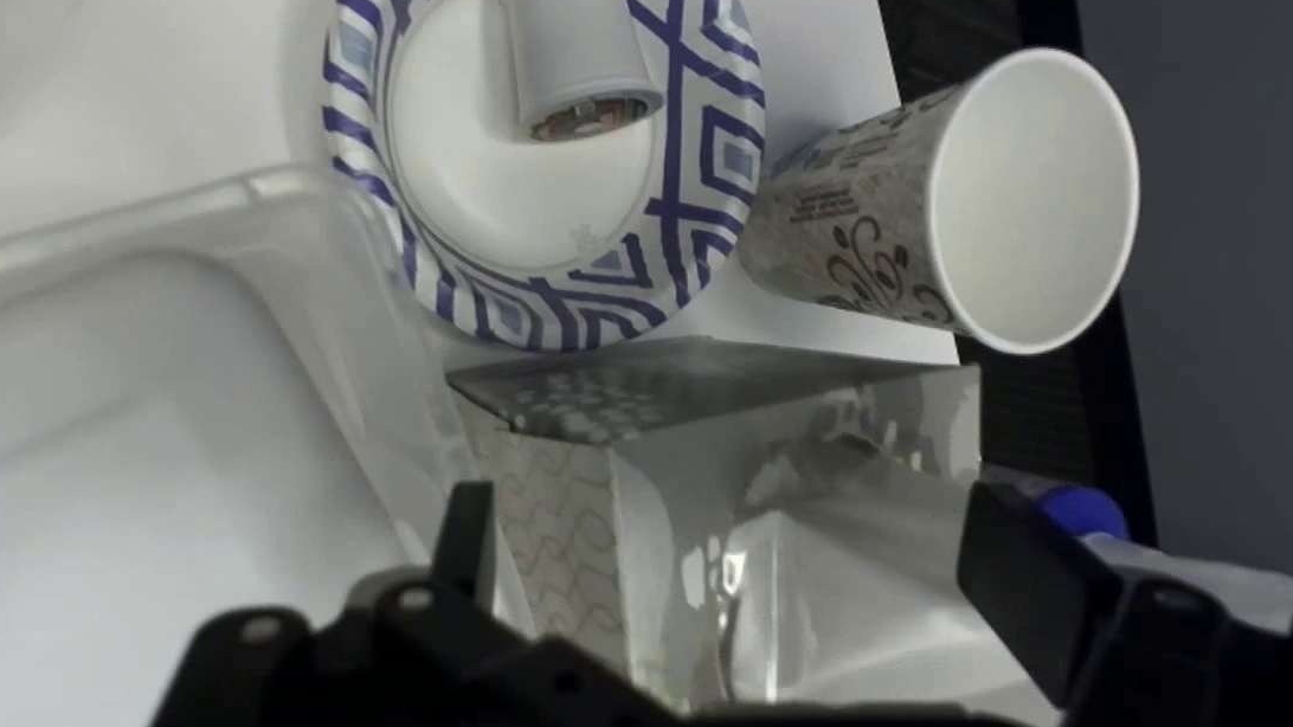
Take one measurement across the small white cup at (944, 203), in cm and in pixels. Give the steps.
True size ≈ 7.3 cm
Edges: (915, 322), (977, 76)
Apparent size = √((977 - 915)² + (322 - 76)²) = 254 px
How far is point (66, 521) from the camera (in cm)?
26.5
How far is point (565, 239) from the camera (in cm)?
32.1
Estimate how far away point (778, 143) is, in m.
0.35
